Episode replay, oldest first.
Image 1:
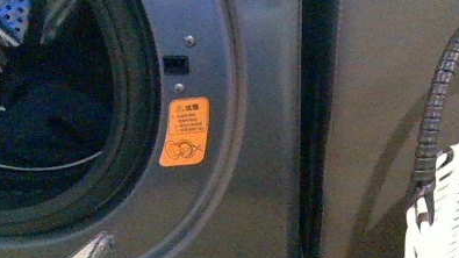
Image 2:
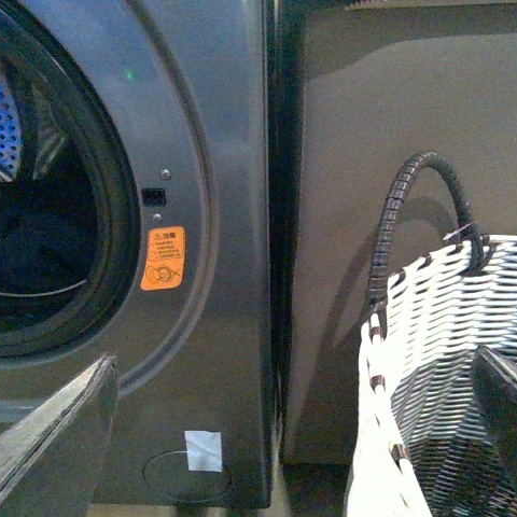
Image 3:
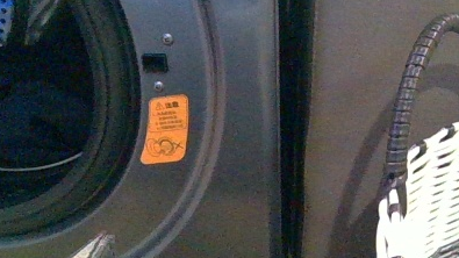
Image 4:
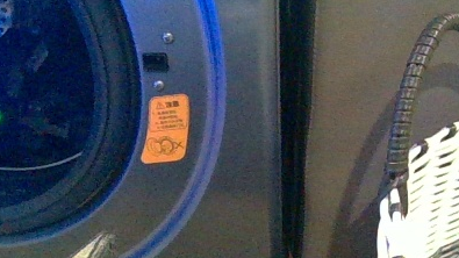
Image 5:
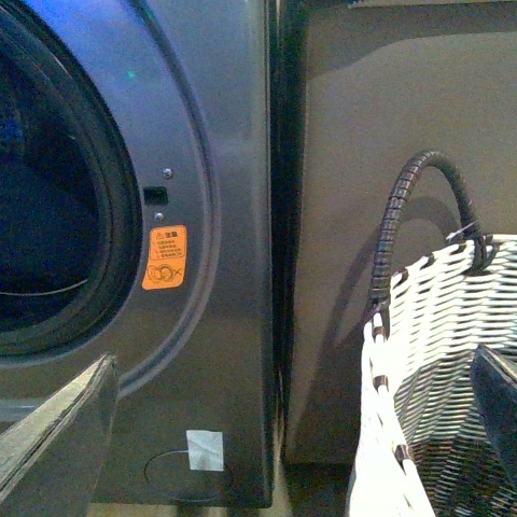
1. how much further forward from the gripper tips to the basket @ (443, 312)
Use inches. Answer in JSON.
{"result_in": 8.1}
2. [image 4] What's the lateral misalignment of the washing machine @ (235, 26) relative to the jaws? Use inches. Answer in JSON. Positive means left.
{"left_in": 0.9}
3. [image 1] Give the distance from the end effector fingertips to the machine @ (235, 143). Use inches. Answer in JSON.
{"result_in": 10.0}
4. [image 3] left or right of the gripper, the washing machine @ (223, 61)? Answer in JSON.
{"result": "left"}
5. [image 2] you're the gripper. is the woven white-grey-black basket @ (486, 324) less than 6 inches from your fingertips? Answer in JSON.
{"result": false}
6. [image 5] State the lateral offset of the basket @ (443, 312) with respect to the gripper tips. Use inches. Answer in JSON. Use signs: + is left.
{"left_in": -5.8}
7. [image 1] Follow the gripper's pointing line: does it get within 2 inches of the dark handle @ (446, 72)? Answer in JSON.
{"result": false}
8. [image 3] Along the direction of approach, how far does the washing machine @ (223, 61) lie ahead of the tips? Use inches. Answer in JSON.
{"result_in": 9.0}
